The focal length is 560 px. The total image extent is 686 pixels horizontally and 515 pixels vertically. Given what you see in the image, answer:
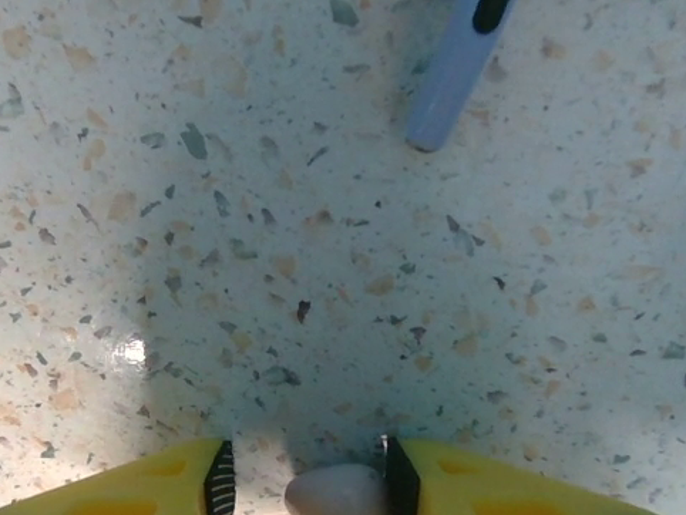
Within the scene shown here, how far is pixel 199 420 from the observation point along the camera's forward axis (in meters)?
0.091

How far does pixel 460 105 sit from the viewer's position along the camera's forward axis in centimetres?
7.0

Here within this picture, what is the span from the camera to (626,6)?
0.238ft

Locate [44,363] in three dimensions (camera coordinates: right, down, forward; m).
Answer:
(-0.049, 0.018, 0.088)

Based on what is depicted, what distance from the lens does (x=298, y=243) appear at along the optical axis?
82mm

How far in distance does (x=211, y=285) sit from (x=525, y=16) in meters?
0.057

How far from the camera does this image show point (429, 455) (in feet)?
0.269

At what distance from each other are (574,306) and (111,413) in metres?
0.076

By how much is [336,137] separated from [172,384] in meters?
0.048

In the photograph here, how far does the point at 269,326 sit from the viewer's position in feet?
0.282

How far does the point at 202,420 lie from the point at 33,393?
0.096 ft

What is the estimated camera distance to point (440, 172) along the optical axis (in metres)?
0.079

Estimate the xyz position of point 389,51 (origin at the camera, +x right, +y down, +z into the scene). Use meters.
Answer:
(0.006, -0.027, 0.074)

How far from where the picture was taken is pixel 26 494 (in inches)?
3.79

